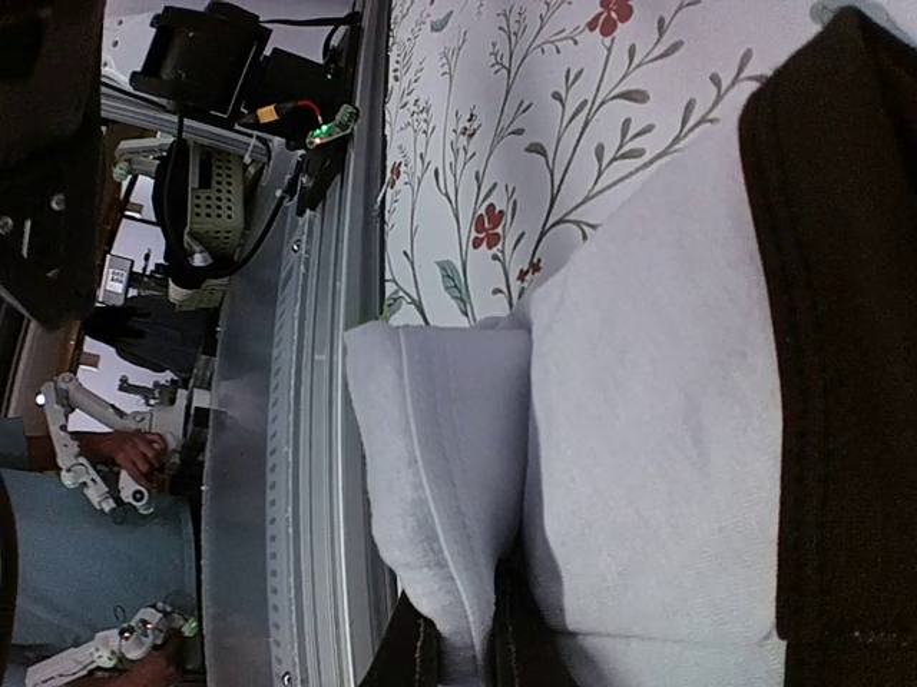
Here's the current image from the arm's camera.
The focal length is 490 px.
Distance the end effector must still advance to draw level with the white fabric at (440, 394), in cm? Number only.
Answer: 1.1
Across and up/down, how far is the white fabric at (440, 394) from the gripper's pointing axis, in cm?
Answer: left: 0.5, then up: 4.2
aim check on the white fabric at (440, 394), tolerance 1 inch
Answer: Nope
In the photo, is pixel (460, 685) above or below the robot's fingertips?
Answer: Below
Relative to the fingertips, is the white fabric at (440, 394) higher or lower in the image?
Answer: Higher
